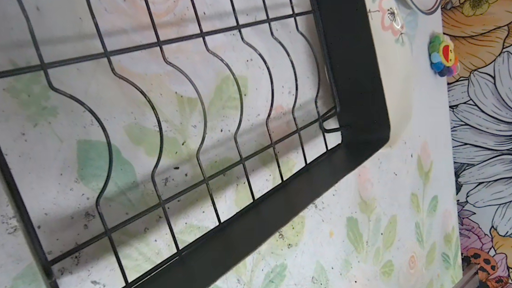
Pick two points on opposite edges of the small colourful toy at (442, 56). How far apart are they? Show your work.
Actual span ≈ 7.1 cm
Opposite edges: (436, 33), (448, 76)
Span in the image = √((448 - 436)² + (76 - 33)²) = 45 px
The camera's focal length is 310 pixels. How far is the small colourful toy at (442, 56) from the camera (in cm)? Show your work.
Depth = focal length × actual span / span in the image = 310 × 7.1 / 45 = 48.9 cm
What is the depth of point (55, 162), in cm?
17.8
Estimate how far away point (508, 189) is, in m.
0.57
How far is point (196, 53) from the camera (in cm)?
23.1
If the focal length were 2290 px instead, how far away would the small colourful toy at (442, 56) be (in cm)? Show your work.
Depth = focal length × actual span / span in the image = 2290 × 7.1 / 45 = 361.3 cm
